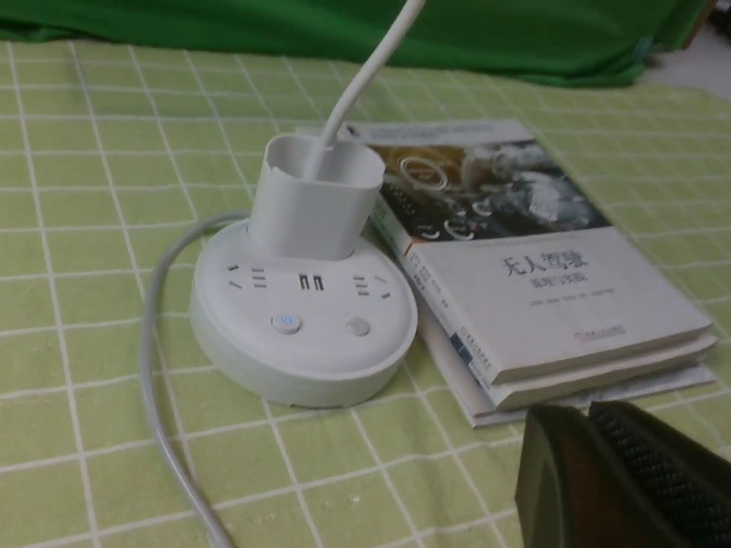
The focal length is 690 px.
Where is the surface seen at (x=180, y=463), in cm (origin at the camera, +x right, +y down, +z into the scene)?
(-9.0, 9.3, 33.2)

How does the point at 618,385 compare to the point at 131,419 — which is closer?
the point at 131,419

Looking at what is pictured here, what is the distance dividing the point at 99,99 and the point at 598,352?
16.39 inches

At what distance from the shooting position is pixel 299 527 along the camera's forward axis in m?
0.325

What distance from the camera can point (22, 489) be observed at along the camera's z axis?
0.299 m

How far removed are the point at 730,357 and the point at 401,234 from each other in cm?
26.4

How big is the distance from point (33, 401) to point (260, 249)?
0.488ft

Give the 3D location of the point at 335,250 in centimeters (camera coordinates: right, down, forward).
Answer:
(-1.8, -1.4, 42.0)

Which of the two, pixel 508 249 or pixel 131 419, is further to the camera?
pixel 508 249

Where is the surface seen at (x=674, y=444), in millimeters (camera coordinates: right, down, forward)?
(45, 25, 104)

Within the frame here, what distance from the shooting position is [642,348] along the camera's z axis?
17.26 inches

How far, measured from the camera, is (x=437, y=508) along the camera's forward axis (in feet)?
1.160

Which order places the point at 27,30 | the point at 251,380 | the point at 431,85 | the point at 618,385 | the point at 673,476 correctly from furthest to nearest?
the point at 431,85, the point at 27,30, the point at 618,385, the point at 251,380, the point at 673,476

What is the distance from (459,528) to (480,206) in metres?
0.225

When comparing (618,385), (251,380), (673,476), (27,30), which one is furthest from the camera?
(27,30)

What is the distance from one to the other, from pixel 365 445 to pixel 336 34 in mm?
446

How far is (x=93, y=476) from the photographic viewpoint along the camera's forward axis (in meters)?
0.313

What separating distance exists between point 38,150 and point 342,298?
252 mm

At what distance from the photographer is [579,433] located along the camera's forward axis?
105 mm

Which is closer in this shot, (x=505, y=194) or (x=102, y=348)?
(x=102, y=348)

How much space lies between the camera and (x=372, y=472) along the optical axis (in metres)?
0.358

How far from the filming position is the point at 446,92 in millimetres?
714

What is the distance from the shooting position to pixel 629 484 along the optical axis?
9.5cm
